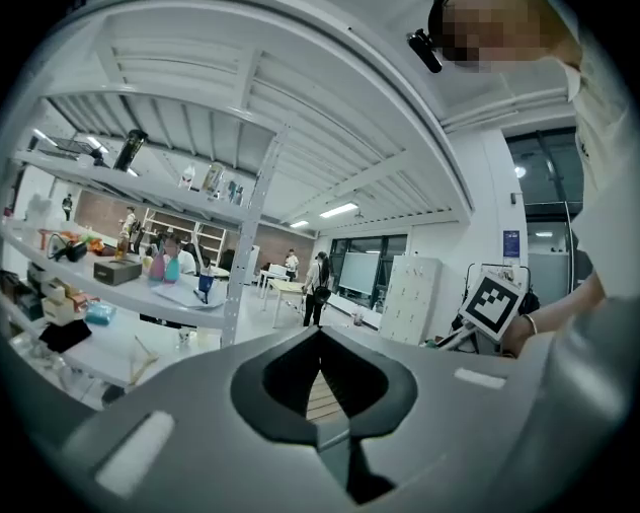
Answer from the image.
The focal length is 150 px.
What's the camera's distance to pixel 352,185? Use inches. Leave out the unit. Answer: 96.5
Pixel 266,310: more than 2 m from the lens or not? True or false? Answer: true
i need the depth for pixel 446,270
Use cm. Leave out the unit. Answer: 249.1
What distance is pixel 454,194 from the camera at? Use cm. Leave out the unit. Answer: 163.9
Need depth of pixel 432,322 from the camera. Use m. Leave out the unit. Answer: 2.463
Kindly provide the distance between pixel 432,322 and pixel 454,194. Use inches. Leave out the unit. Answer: 92.3
